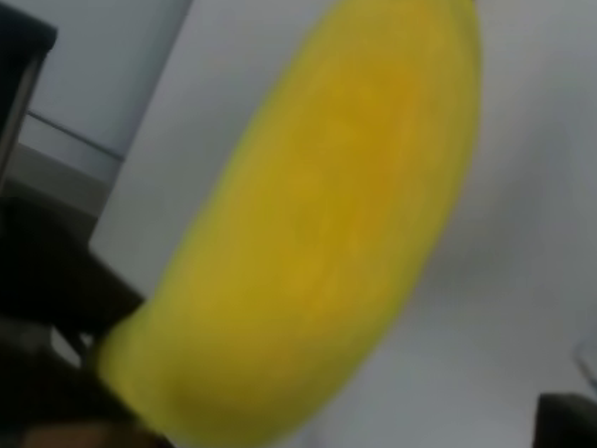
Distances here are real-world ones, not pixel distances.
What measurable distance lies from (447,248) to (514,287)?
0.059 m

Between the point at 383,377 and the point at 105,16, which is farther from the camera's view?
the point at 105,16

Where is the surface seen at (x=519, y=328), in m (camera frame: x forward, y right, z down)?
(0.457, 0.117, 0.055)

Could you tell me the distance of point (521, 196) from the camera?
19.32 inches

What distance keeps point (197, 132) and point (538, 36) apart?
0.382 m

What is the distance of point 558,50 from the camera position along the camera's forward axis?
1.684 feet

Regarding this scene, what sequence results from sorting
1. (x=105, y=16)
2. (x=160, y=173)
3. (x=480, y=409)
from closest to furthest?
(x=480, y=409)
(x=160, y=173)
(x=105, y=16)

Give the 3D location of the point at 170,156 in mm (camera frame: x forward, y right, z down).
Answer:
(850, -124, -65)

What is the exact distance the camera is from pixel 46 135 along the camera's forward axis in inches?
43.04

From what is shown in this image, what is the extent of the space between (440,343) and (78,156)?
0.738 metres

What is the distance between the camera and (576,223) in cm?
45.7

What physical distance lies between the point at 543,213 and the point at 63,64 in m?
0.734

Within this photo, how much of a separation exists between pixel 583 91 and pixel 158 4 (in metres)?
0.672

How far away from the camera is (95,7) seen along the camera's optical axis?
3.390 ft

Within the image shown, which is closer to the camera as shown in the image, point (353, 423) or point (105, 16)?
point (353, 423)

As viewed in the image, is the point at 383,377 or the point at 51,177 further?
the point at 51,177

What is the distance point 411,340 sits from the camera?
507 millimetres

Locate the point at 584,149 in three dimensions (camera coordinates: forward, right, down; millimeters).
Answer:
(473, 154, -40)

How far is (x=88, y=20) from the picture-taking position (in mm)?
1037

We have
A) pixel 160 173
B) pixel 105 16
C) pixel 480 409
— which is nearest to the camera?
pixel 480 409

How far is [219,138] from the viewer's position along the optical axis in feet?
2.591

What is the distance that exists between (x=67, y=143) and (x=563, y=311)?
31.63 inches

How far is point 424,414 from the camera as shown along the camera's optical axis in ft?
1.578
